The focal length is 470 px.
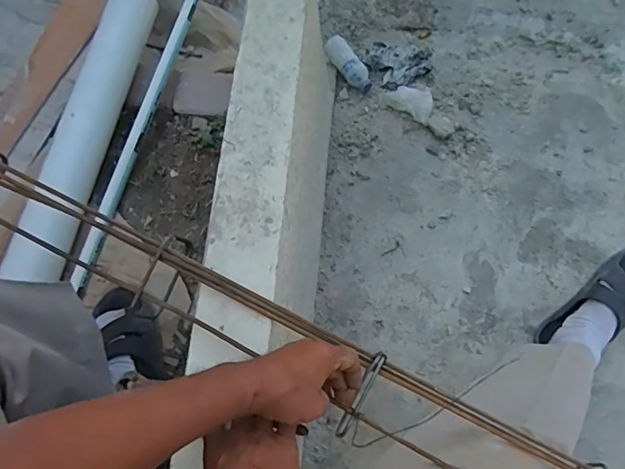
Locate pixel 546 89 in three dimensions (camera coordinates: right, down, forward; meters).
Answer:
(0.596, -0.369, 1.149)

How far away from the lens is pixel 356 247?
103.8 cm

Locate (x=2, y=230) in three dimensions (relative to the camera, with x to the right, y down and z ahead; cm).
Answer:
(-55.9, -0.8, 89.8)

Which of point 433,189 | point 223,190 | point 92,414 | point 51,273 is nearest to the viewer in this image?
point 92,414

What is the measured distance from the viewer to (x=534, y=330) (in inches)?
37.18

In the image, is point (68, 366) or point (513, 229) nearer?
point (68, 366)

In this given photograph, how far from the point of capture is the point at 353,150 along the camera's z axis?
109.6cm

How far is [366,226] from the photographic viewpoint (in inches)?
41.42

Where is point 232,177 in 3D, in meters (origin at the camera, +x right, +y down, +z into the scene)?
(-0.106, -0.076, 0.638)

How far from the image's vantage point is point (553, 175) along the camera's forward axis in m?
1.054

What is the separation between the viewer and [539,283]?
0.980 m

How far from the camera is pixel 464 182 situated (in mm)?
1070

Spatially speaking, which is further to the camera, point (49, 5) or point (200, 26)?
point (200, 26)

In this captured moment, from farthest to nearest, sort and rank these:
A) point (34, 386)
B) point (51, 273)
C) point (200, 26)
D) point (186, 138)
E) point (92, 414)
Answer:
point (200, 26) > point (186, 138) > point (51, 273) > point (34, 386) > point (92, 414)

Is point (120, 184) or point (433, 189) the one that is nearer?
point (120, 184)

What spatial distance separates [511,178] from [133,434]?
96.4 cm

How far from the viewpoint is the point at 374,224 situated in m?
1.053

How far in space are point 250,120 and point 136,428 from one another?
0.438 meters

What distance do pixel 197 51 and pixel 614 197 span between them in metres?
1.056

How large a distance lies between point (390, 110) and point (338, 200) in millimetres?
271

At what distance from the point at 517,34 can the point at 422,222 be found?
654 mm

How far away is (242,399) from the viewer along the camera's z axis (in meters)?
0.417

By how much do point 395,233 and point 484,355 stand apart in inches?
12.54
